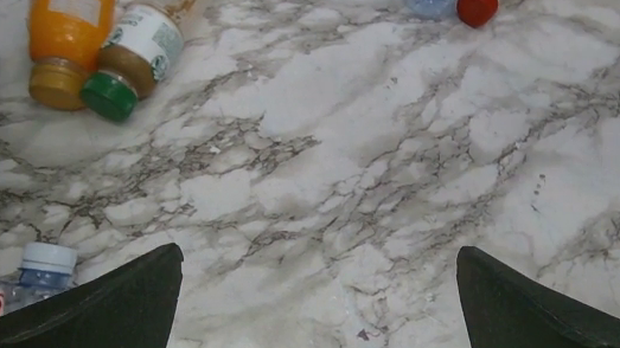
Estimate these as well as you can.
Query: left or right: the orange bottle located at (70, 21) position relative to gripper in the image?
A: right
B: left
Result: B
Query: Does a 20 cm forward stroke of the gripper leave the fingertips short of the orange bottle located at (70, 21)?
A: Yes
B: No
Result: A
